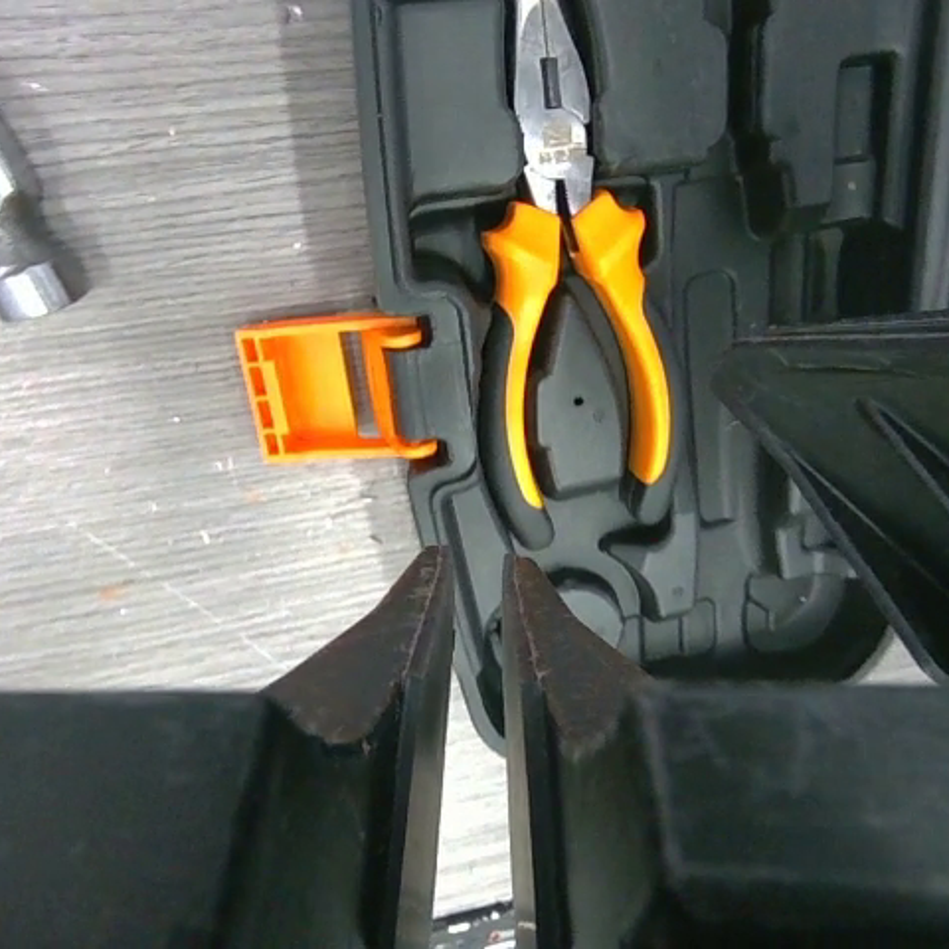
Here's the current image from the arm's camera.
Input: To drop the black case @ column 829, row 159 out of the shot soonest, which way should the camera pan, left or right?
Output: left
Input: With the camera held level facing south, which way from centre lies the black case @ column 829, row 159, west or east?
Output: west
